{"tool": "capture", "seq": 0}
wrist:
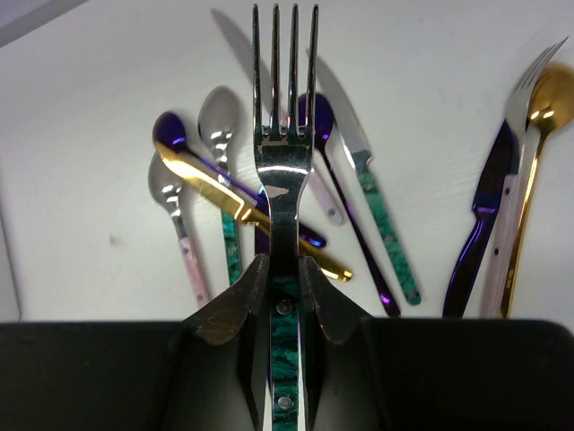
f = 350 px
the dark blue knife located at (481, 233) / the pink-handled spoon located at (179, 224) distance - 261mm
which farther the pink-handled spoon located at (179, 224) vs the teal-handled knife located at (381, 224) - the pink-handled spoon
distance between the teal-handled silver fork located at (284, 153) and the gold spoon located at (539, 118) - 227mm
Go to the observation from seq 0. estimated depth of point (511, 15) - 265mm
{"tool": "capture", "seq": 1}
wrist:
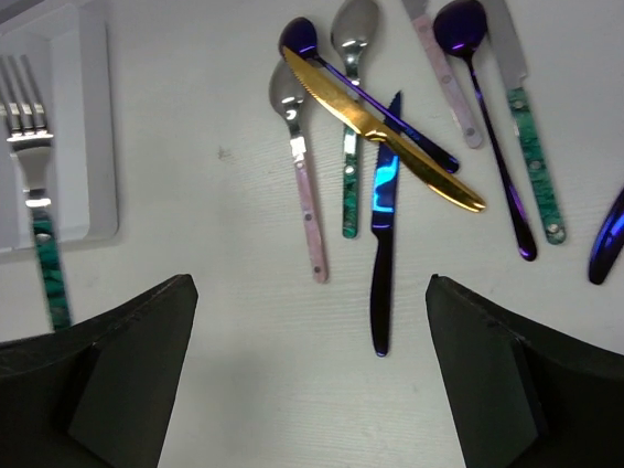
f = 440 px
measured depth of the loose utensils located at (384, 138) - 347mm
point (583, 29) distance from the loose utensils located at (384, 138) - 155mm
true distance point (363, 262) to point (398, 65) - 164mm
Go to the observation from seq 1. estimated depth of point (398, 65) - 352mm
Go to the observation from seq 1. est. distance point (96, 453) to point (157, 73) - 453mm
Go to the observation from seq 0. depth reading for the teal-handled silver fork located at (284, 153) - 134mm
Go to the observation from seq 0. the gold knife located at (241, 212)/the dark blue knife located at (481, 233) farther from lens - the gold knife
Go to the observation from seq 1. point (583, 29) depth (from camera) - 298mm
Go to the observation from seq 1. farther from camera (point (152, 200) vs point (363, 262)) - point (152, 200)
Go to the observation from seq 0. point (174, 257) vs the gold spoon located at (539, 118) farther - point (174, 257)
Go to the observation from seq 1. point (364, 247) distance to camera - 364mm
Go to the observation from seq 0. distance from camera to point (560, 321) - 259mm
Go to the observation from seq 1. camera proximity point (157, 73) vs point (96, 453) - point (96, 453)
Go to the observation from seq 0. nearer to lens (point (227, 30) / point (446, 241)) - point (446, 241)
